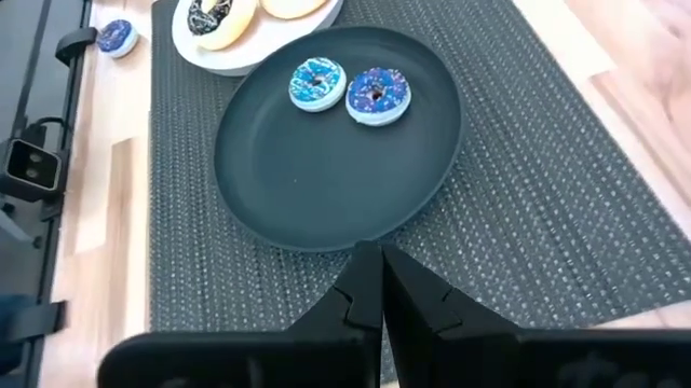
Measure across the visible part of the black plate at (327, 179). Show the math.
Real size ~ 19.1 cm
Edge pixels: (216, 177), (459, 99)
Size in pixels = sqrt((459 - 216)**2 + (177 - 99)**2) = 255 px
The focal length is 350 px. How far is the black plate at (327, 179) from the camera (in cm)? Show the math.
Depth = focal length * real size / size in pixels = 350 * 19.1 / 255 = 26.2 cm
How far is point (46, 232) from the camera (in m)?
0.338
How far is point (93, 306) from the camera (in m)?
0.292
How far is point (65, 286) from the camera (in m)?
0.308
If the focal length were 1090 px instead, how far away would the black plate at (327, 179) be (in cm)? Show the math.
Depth = focal length * real size / size in pixels = 1090 * 19.1 / 255 = 81.6 cm
